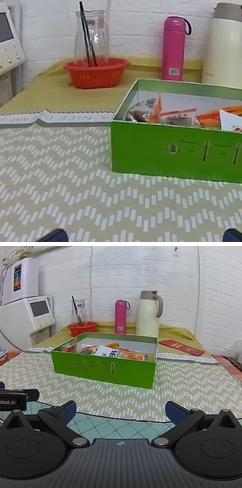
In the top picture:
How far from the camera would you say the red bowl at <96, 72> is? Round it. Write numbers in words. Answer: sixty-six centimetres
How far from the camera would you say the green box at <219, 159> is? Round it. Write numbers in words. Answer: twenty-nine centimetres
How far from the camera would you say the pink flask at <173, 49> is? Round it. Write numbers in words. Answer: seventy-two centimetres
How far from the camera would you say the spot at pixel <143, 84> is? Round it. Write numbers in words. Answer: forty-nine centimetres
